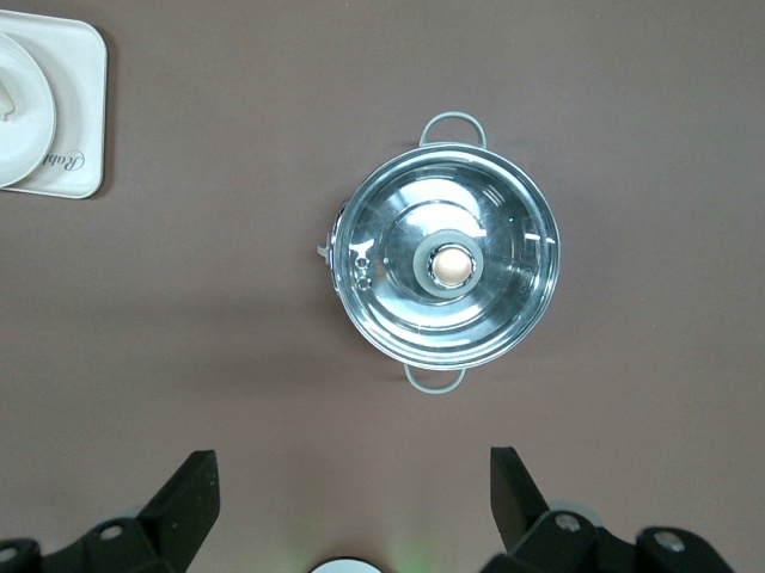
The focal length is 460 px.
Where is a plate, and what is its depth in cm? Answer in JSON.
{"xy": [28, 130], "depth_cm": 59.8}
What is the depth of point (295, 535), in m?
0.69
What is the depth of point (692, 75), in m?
0.58
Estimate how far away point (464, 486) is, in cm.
67.3
